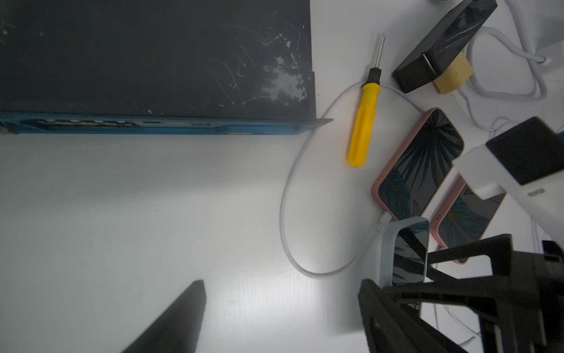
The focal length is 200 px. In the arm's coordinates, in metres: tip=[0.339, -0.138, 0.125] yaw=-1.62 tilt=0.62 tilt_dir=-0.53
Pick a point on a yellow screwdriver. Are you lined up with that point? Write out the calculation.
Yellow screwdriver: pixel (371, 90)
Going straight down, the gripper lands at: (246, 237)
Gap right in the image ≈ 0.138 m
Gap up in the image ≈ 0.152 m
Image right, in the arm's axes = (cos(yaw), sin(yaw)) = (cos(-1.62), sin(-1.62)) = (-0.049, -0.999)
Image up, in the arm's axes = (-sin(yaw), cos(yaw)) = (0.999, -0.049)
Move = gap right × image right + gap up × image up = 0.138 × (-0.049, -0.999) + 0.152 × (0.999, -0.049) = (0.145, -0.145) m
Target = tip + move = (0.339, -0.138) + (0.145, -0.145) = (0.484, -0.283) m
Distance to move = √(0.145² + (-0.145)²) = 0.205 m
Lined up (within 0.02 m)? 0.205 ≥ 0.02, so no
